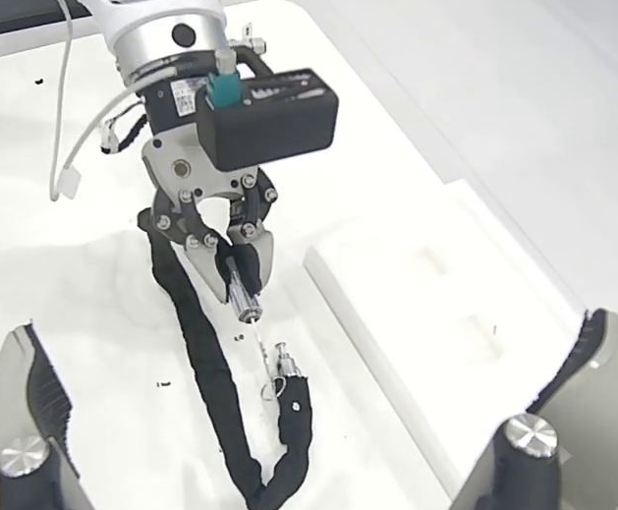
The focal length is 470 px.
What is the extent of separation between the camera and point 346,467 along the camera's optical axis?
40.4 cm

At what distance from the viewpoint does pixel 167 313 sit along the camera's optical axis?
451 millimetres

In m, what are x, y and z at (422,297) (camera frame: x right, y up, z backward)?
(0.111, -0.042, -0.470)

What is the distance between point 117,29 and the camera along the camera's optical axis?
293 mm

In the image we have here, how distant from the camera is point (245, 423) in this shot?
0.41 metres

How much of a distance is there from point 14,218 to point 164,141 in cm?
27.1

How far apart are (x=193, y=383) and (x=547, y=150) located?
1.48m

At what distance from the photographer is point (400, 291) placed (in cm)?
46.8

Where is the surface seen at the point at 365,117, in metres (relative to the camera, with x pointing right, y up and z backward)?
(0.069, 0.174, -0.613)

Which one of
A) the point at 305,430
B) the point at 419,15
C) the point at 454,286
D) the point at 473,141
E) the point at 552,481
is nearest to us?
the point at 552,481

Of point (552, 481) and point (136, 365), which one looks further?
point (136, 365)

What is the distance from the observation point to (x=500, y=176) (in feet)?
4.72

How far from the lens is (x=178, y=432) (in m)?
0.40

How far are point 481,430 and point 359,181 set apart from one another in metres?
0.30

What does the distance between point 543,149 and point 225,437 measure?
1.49 meters

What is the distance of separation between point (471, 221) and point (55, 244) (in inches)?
17.15

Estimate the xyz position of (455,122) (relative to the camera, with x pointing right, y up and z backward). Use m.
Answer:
(0.453, 0.416, -1.519)

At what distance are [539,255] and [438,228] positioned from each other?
942mm

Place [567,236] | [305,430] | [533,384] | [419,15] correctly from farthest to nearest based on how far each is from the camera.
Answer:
[419,15] > [567,236] > [533,384] > [305,430]

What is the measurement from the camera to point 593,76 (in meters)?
1.77

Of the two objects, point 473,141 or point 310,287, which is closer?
point 310,287

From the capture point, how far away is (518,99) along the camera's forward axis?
1624 millimetres

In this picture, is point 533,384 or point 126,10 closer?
point 126,10
